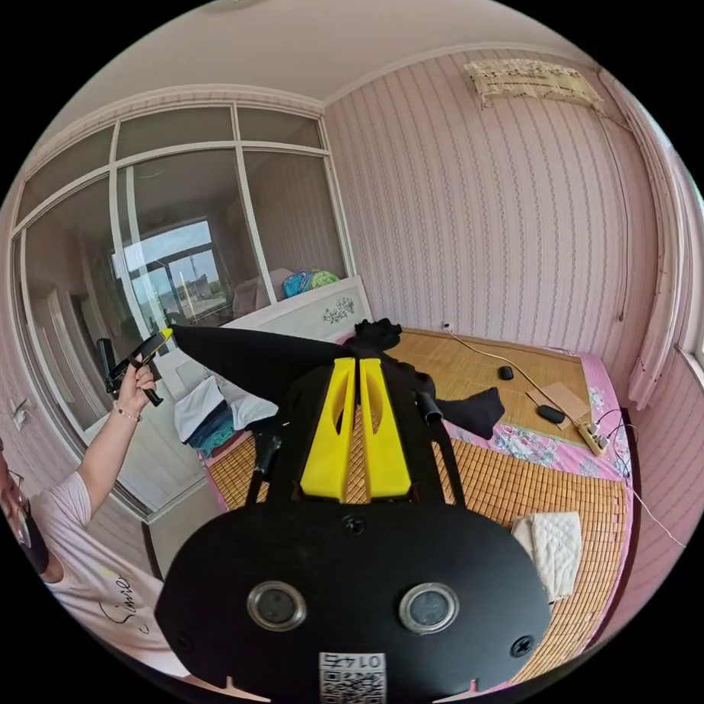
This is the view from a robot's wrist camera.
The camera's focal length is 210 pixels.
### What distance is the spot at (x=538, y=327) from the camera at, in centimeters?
112.5 cm or so.

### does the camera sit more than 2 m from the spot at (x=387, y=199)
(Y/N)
N

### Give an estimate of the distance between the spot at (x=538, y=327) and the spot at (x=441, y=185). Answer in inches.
approx 46.3 in

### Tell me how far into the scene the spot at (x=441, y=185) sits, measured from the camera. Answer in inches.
Depth: 43.8 in.

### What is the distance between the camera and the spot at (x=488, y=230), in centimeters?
108.3 cm from the camera.

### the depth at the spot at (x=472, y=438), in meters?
It's about 0.754 m away.

